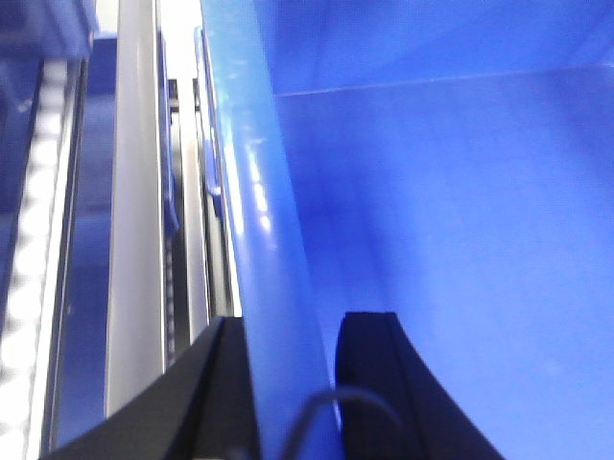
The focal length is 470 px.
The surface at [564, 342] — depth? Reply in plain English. Approximately 0.273 meters.
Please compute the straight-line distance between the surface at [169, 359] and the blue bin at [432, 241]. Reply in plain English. That's roughly 0.190 meters.
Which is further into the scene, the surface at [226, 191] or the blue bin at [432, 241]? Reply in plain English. Farther: the blue bin at [432, 241]
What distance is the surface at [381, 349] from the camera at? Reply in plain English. Estimated at 0.094 meters.
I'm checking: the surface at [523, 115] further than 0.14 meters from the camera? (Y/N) Y
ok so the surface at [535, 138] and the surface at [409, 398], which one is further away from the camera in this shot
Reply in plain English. Probably the surface at [535, 138].
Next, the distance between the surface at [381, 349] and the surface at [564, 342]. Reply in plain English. The distance is about 0.230 meters.
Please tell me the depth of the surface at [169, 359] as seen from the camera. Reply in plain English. The camera is 0.322 meters from the surface at [169, 359].
